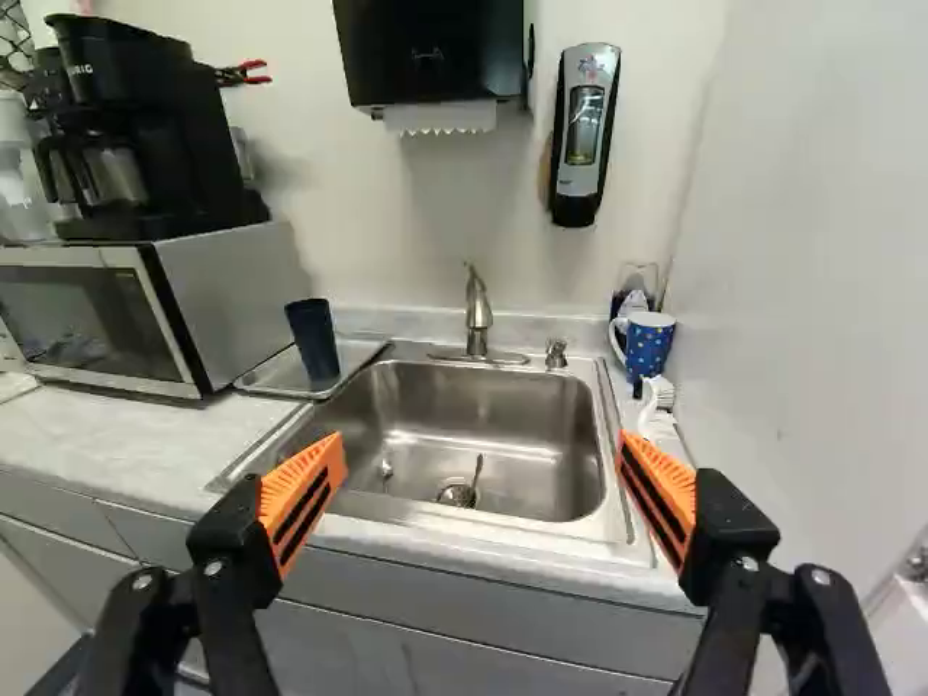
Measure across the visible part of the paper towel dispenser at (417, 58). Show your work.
Real size: about 28.1 cm
Opposite edges: (342, 58), (524, 58)
Size in pixels = 524 - 342 = 182 px
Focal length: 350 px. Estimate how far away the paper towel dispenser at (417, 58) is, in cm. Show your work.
Depth = focal length * real size / size in pixels = 350 * 28.1 / 182 = 54.0 cm
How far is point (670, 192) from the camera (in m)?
0.72
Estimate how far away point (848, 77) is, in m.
0.29
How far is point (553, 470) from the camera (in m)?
0.81
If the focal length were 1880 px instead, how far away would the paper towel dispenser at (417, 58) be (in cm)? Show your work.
Depth = focal length * real size / size in pixels = 1880 * 28.1 / 182 = 290.3 cm
